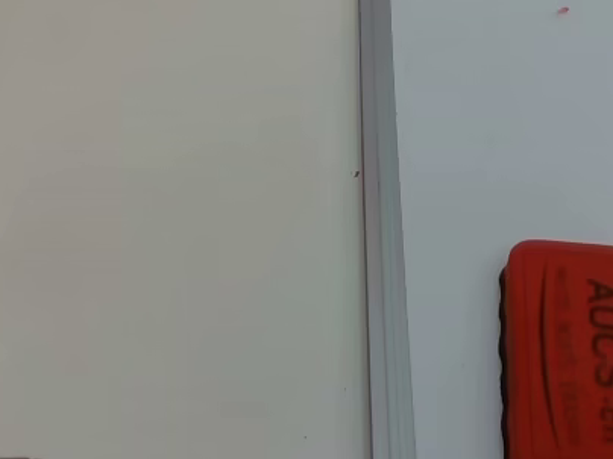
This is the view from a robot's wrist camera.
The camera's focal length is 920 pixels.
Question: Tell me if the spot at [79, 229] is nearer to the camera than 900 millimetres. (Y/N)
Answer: Y

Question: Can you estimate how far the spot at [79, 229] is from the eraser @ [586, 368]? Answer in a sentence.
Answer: It's about 236 millimetres.

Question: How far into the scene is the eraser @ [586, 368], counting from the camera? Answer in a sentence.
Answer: I'd estimate 371 millimetres.

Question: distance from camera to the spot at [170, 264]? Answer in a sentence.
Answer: I'd estimate 427 millimetres.

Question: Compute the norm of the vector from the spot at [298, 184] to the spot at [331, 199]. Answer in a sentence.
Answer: That's roughly 19 millimetres.

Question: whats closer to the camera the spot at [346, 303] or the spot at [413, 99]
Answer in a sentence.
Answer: The nearer one is the spot at [346, 303].

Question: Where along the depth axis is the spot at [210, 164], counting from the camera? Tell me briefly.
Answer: Maybe 463 millimetres.

